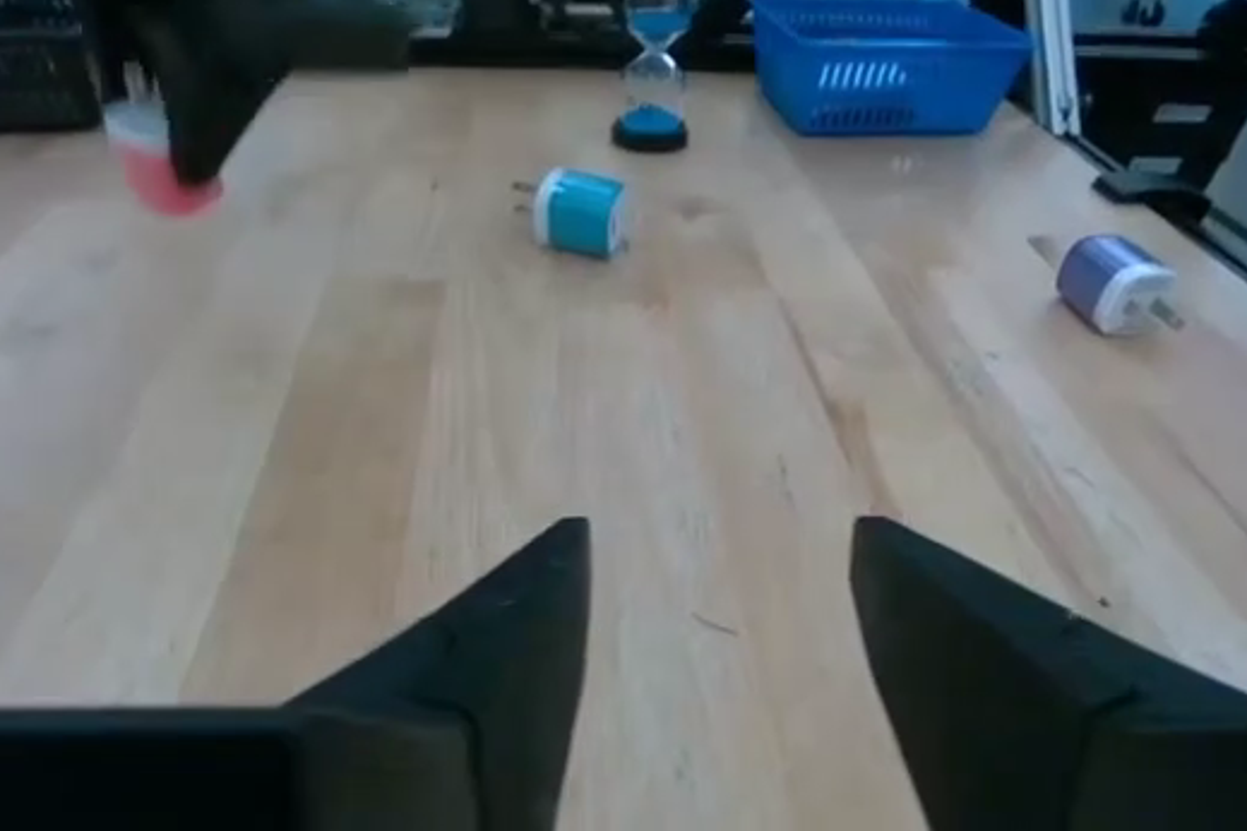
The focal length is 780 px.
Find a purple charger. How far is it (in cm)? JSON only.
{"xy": [1113, 279], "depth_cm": 31.1}
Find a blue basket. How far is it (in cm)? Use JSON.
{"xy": [887, 63], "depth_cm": 44.8}
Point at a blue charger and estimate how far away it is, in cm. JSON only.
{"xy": [580, 212], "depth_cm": 33.6}
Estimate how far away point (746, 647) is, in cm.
20.2
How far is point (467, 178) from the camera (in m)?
0.404
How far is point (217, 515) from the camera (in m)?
0.226
